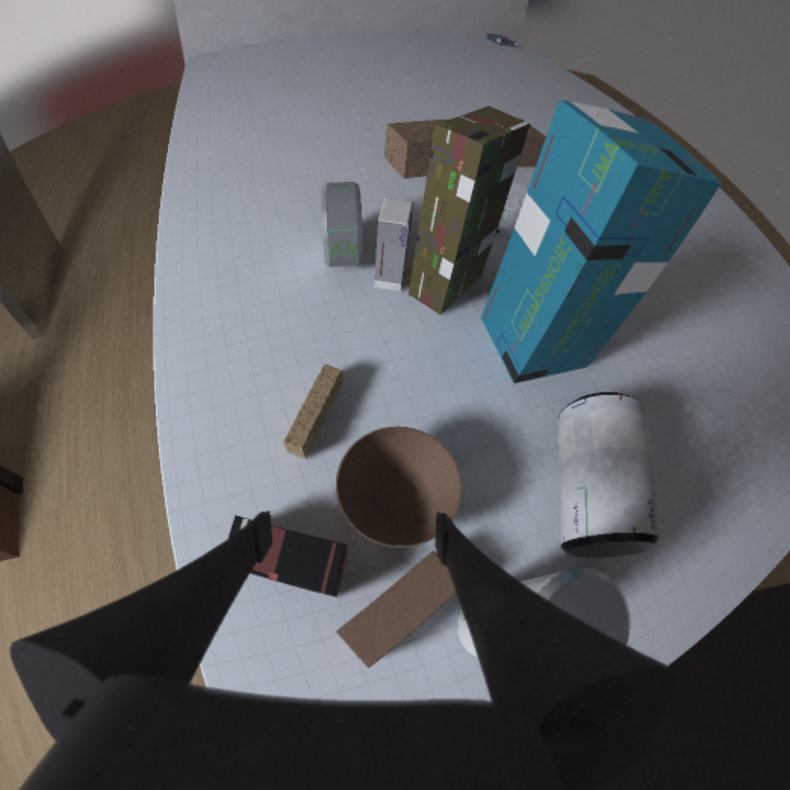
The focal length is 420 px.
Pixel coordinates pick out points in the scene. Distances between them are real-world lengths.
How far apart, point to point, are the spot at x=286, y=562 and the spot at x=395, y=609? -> 0.074 metres.
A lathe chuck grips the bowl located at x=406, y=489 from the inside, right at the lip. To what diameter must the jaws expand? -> 0.080 metres.
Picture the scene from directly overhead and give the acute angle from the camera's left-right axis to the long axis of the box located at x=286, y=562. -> 11°.
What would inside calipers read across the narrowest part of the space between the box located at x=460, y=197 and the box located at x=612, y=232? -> 0.030 metres.
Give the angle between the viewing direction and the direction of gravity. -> 30°.
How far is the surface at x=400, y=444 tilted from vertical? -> 29°.
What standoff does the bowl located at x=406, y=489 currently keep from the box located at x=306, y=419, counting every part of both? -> 0.036 metres.
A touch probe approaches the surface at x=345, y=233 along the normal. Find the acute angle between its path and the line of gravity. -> 65°.
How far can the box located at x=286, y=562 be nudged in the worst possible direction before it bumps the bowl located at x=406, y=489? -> 0.011 metres.
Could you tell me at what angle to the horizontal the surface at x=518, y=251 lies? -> 90°.
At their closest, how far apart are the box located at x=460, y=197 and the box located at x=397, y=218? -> 0.009 metres.
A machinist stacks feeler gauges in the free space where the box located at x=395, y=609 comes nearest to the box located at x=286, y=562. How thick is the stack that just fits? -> 0.018 metres.
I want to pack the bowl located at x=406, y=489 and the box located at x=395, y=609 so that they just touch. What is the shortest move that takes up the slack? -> 0.009 metres.
